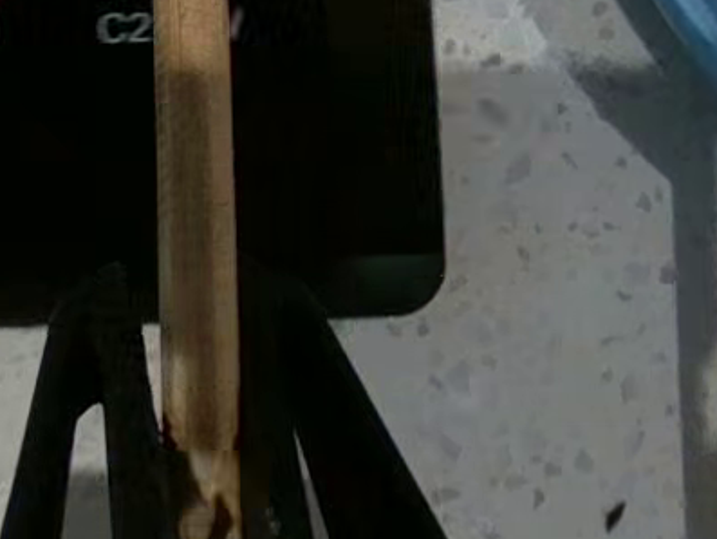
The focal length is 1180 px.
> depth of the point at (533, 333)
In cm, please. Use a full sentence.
Relative to the camera, the point at (533, 333) sits at a depth of 18.8 centimeters.
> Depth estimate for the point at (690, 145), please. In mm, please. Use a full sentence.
The z-distance from the camera to the point at (690, 145) is 198 millimeters.
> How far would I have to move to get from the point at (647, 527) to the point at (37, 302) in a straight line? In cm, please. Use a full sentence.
The actual distance between the point at (647, 527) and the point at (37, 302) is close to 9.6 centimeters.
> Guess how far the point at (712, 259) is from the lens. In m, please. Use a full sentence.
The point at (712, 259) appears at a camera distance of 0.194 meters.
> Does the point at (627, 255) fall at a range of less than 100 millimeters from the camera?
no
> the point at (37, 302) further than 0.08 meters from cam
yes
